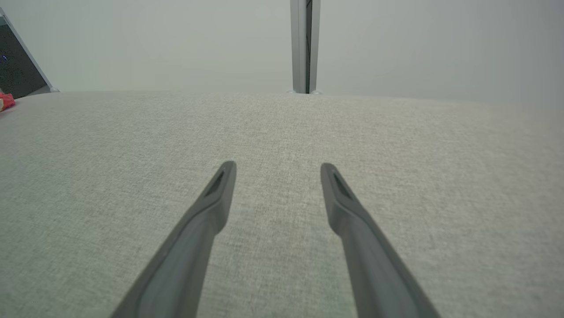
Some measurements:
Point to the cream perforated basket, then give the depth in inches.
I don't see a cream perforated basket.

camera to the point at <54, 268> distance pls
4.6 inches

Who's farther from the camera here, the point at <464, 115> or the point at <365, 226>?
the point at <464, 115>

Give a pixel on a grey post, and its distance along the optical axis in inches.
<302, 43>, 20.6 inches

